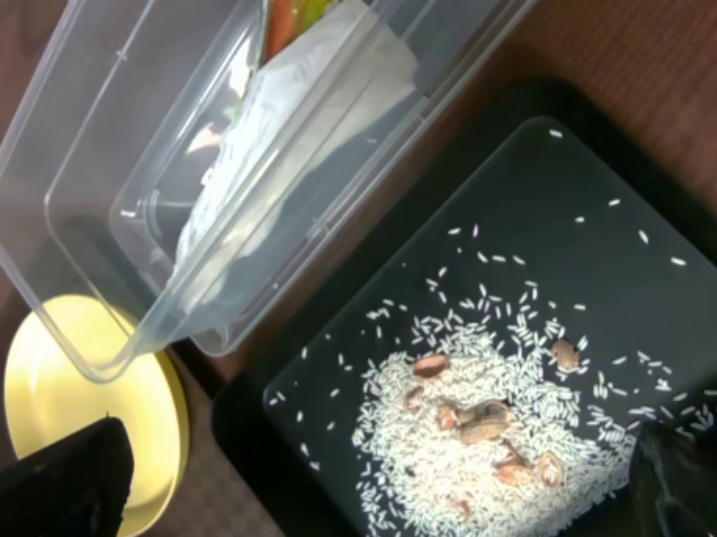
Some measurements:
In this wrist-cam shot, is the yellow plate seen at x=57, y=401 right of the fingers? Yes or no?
No
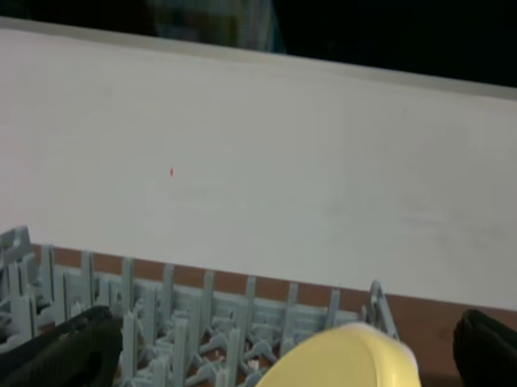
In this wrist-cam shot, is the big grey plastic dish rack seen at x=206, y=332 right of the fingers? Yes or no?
No
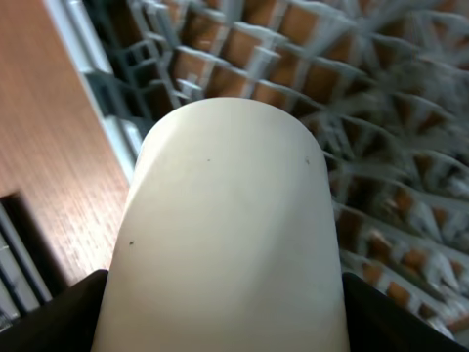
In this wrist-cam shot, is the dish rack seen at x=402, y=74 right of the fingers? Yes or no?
Yes
